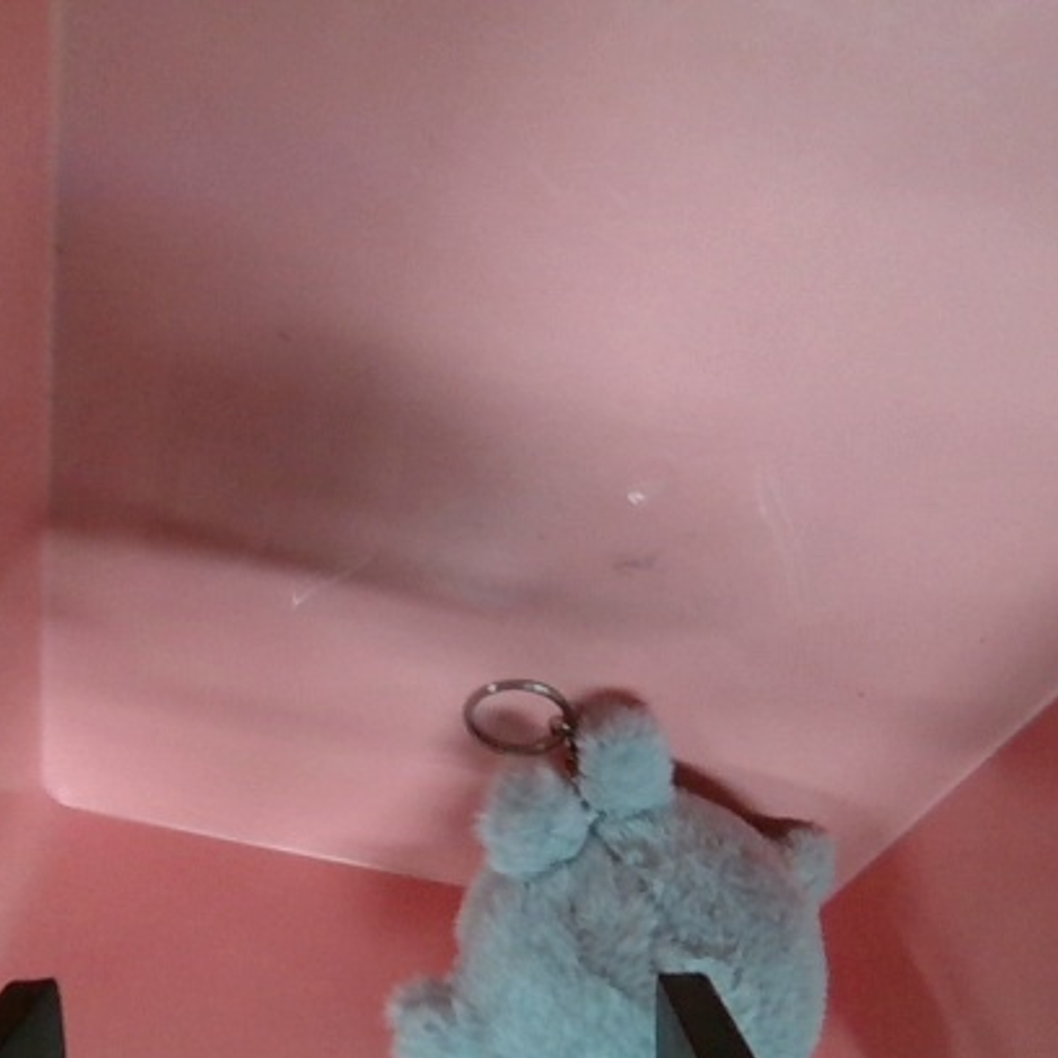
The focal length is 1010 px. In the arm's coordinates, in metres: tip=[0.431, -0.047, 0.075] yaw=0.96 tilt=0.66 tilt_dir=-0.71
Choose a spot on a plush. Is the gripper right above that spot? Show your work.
Plush: pixel (618, 880)
Going straight down, the gripper lands at: (402, 645)
Gap right in the picture ~ 0.049 m
Gap up in the picture ~ -0.033 m
Picture right, in the arm's axes = (cos(yaw), sin(yaw)) = (cos(0.96), sin(0.96)) = (0.574, 0.819)
Picture up, in the arm's axes = (-sin(yaw), cos(yaw)) = (-0.819, 0.574)
Move = gap right * picture right + gap up * picture up = 0.049 * (0.574, 0.819) + (-0.033) * (-0.819, 0.574) = (0.055, 0.021) m
New position = tip + move = (0.431, -0.047) + (0.055, 0.021) = (0.486, -0.026) m
Length of the move = sqrt(0.055**2 + 0.021**2) = 0.059 m
Lined up (within 0.02 m)? 0.059 >= 0.02, so no
